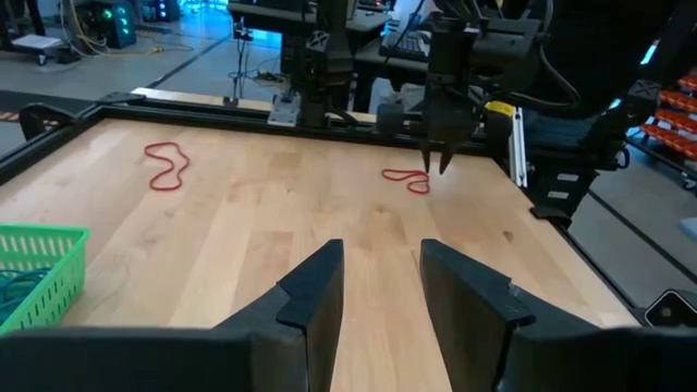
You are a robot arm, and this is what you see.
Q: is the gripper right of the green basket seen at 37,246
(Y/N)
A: Y
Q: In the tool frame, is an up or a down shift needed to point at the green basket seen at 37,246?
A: down
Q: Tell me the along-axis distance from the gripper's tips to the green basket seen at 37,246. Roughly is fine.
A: 16 cm
